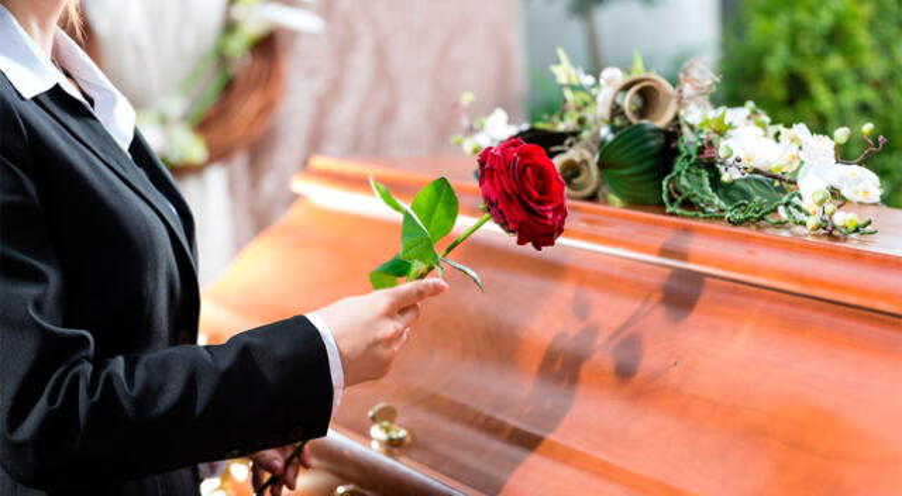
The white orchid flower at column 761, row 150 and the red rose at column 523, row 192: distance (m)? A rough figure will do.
0.39 metres

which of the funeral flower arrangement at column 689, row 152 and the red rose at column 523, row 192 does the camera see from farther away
Farther: the funeral flower arrangement

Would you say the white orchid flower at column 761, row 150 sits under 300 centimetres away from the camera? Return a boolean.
True

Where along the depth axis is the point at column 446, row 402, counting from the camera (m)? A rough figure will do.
The point at column 446, row 402 sits about 1.74 metres away.

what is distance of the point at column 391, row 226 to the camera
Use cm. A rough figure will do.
It's 208 centimetres away.

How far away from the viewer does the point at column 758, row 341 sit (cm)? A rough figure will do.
The camera is 155 centimetres from the point at column 758, row 341.

